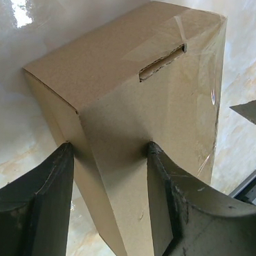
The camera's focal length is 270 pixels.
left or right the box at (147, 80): right
